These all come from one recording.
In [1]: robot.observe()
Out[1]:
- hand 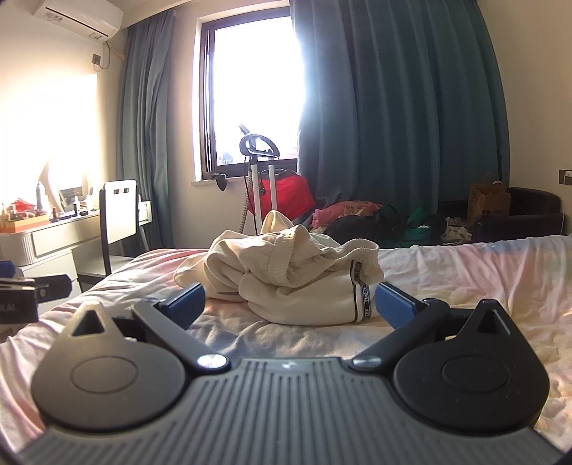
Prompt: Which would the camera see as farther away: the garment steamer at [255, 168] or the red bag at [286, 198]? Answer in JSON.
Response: {"value": "red bag"}

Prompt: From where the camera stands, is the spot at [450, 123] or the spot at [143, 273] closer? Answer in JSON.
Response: {"value": "spot at [143, 273]"}

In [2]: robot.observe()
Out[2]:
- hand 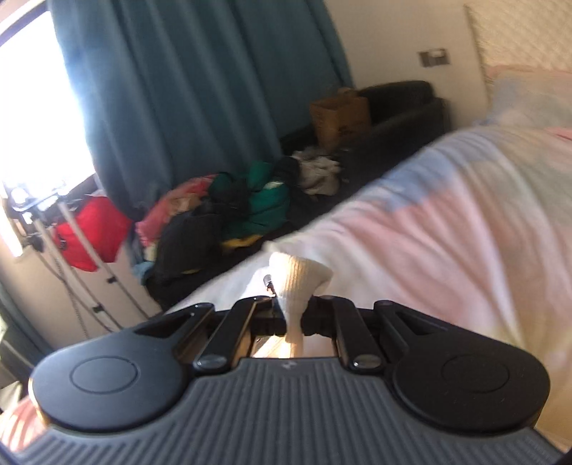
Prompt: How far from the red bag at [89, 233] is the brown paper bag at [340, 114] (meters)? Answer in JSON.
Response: {"value_m": 1.24}

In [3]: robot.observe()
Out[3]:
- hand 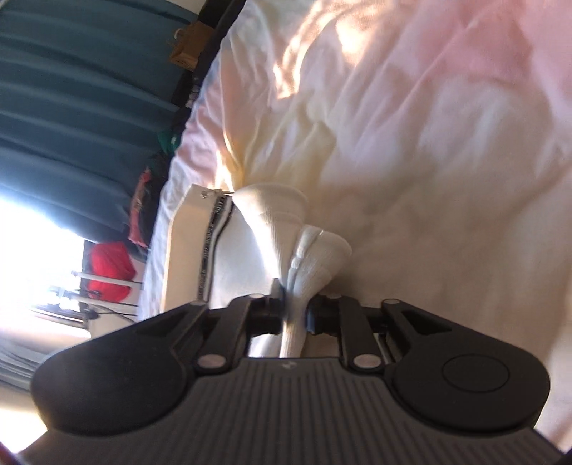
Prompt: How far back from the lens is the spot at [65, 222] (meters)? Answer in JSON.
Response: {"value_m": 1.14}

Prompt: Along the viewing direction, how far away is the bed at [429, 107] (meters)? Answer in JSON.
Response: {"value_m": 0.14}

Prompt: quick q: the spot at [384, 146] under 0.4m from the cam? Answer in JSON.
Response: {"value": true}

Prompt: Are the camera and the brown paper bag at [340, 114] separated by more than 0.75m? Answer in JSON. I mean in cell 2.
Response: {"value": true}

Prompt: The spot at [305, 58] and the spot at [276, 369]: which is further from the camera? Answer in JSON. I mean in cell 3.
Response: {"value": "spot at [305, 58]"}

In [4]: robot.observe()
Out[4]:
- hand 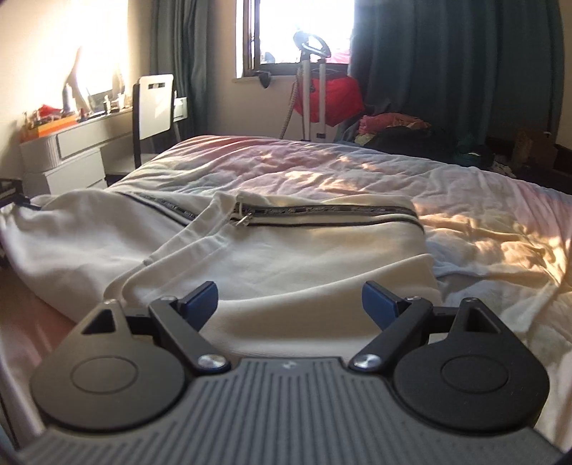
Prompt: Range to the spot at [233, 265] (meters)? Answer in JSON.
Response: {"value_m": 0.26}

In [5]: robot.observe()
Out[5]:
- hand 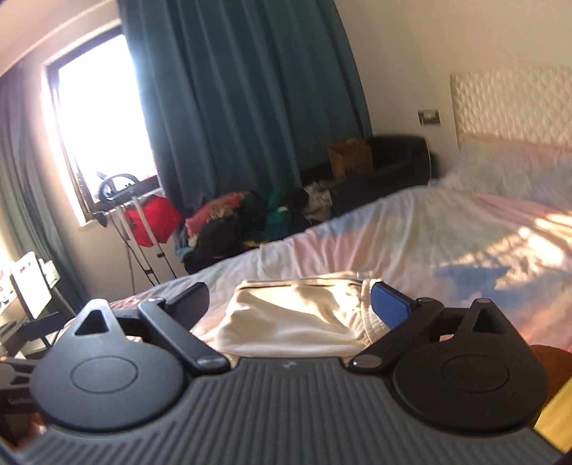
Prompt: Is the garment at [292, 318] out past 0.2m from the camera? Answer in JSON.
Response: {"value": true}

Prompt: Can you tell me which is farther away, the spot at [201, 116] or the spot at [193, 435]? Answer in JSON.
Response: {"value": "spot at [201, 116]"}

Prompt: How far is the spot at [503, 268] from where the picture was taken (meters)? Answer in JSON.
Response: {"value_m": 0.44}

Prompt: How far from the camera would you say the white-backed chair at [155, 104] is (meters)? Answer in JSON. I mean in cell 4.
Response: {"value_m": 1.23}

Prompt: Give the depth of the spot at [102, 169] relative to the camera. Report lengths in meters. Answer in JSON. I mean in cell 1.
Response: {"value_m": 1.69}

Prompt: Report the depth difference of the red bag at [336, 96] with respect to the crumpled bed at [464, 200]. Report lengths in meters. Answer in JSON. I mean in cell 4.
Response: {"value_m": 0.77}

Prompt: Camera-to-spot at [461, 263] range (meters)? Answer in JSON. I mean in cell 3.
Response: {"value_m": 0.11}

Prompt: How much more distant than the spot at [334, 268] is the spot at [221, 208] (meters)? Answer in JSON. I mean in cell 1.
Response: {"value_m": 1.35}

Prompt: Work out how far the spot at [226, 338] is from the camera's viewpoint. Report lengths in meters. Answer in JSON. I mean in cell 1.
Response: {"value_m": 0.39}

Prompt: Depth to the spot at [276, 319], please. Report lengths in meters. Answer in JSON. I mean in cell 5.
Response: {"value_m": 0.51}

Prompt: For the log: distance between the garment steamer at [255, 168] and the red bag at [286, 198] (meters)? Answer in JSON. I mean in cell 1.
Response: {"value_m": 0.28}

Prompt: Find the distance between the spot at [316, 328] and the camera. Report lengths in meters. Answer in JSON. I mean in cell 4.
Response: {"value_m": 0.18}

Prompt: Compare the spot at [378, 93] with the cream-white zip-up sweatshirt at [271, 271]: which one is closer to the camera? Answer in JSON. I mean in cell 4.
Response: {"value": "cream-white zip-up sweatshirt at [271, 271]"}

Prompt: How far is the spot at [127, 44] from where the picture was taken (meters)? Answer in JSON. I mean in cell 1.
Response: {"value_m": 1.66}

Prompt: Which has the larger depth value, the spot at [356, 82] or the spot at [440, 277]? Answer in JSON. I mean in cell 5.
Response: {"value": "spot at [356, 82]"}

